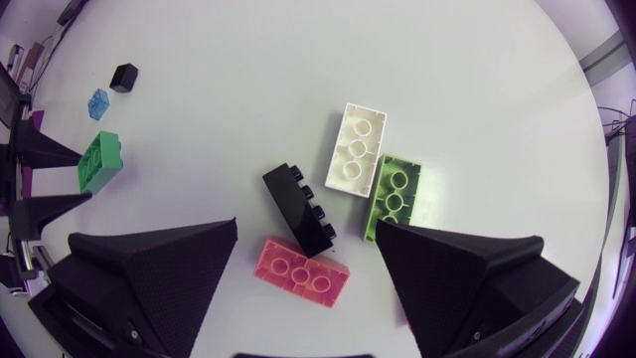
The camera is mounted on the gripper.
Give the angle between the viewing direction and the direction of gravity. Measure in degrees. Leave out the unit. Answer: 6
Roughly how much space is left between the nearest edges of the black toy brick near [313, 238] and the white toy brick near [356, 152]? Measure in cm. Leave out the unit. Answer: 1.1
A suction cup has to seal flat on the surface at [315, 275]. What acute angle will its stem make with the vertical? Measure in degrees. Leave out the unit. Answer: 6
